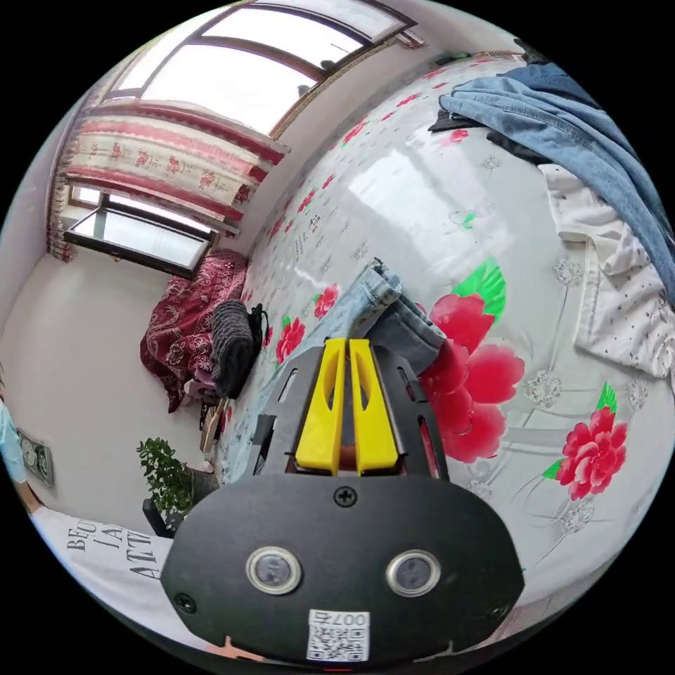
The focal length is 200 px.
Estimate the real-world distance between pixel (431, 302) and pixel (434, 365). (in inches) Format: JSON
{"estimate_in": 3.2}

Compute the depth of pixel (345, 214) in camera coordinates. (in inches) Format: JSON
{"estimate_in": 19.4}

i need the depth for pixel (434, 365)
(in inches) Format: JSON
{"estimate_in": 8.4}

Measure pixel (177, 312) to pixel (178, 265), straight line. (in inches) Format: JSON
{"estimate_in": 16.2}

What's the z-distance of pixel (177, 312) from the camera? (in inches) Format: JSON
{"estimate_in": 45.2}

depth of pixel (431, 302)
(in inches) Format: JSON
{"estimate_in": 9.3}

Can you see whether pixel (178, 265) or pixel (483, 427) is farther from the camera? Format: JSON
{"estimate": "pixel (178, 265)"}

How far away from the viewer does pixel (317, 253) sit? (in inches) Format: JSON
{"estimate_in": 21.8}

